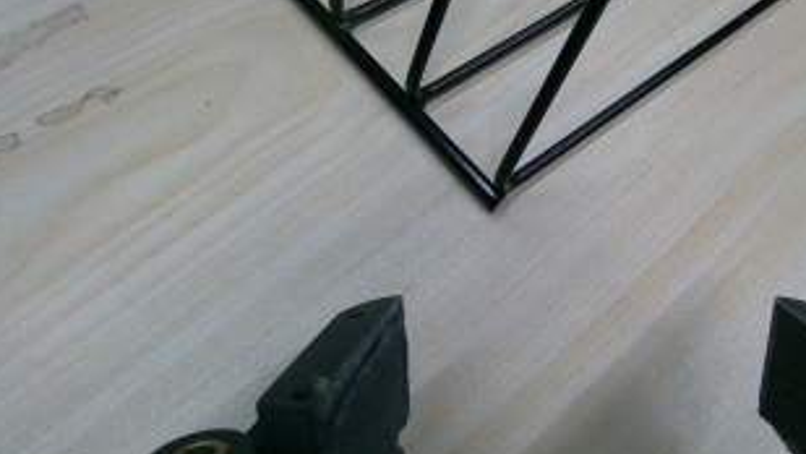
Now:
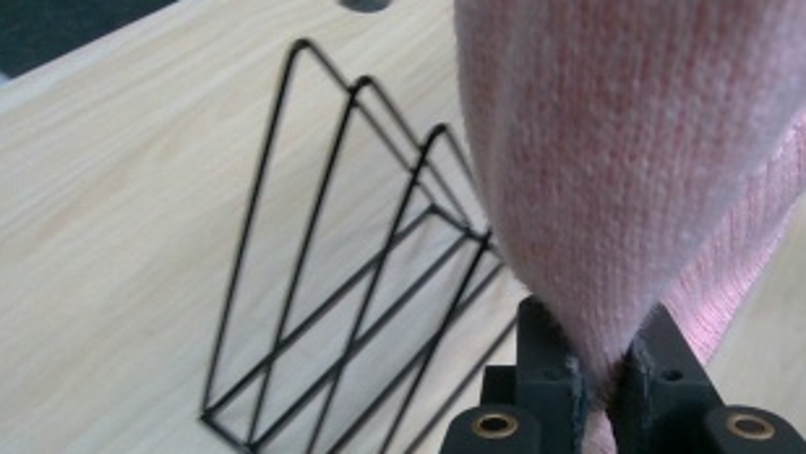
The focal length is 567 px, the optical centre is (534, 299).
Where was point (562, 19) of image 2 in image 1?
out of view
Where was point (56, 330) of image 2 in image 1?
out of view
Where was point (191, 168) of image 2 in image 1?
out of view
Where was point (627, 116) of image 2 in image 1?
out of view
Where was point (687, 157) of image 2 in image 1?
out of view
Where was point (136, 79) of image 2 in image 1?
out of view
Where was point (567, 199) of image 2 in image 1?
out of view
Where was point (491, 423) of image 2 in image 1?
on the gripper
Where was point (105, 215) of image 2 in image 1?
out of view
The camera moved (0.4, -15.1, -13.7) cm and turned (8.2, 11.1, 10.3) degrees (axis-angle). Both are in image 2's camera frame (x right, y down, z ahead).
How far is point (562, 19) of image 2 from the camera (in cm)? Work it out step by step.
In image 1: out of view, so can't triangulate
Depth ≈ 6.7 cm
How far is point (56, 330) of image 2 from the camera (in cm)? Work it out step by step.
In image 1: out of view, so can't triangulate
Depth ≈ 29.8 cm
